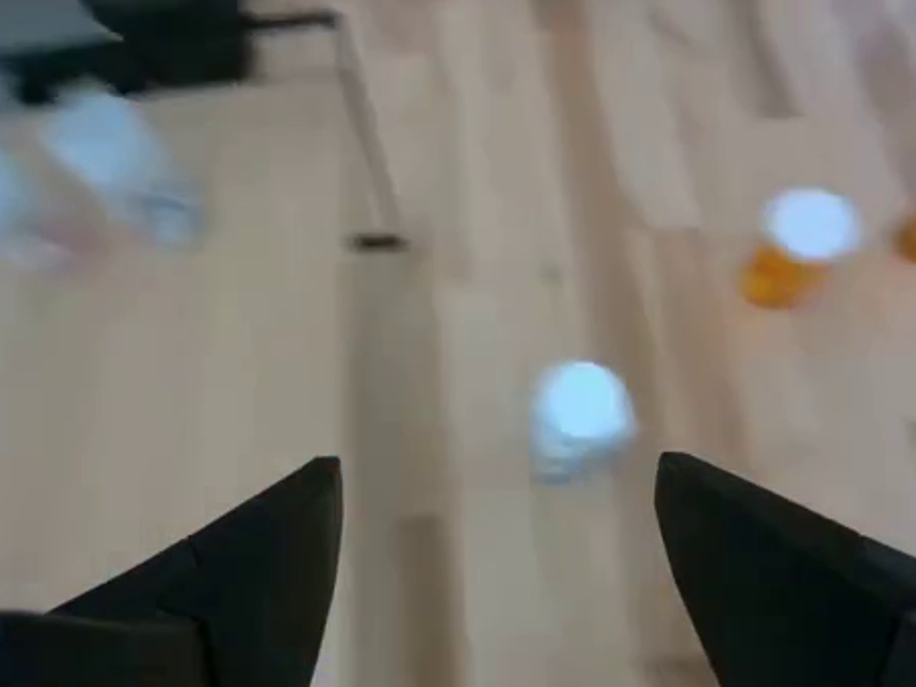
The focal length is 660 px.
If a tool must reach the small white bottle at pixel column 582, row 408 from the side facing the white cap at pixel column 811, row 223, is that left or right, from the camera's view? Right
From the viewpoint of someone looking back toward the camera, is the white cap at pixel column 811, row 223 right of the small white bottle at pixel column 582, row 408? No
Treating the picture as a map oriented with north at the top, which is further south: the white cap at pixel column 811, row 223 or the small white bottle at pixel column 582, row 408? The small white bottle
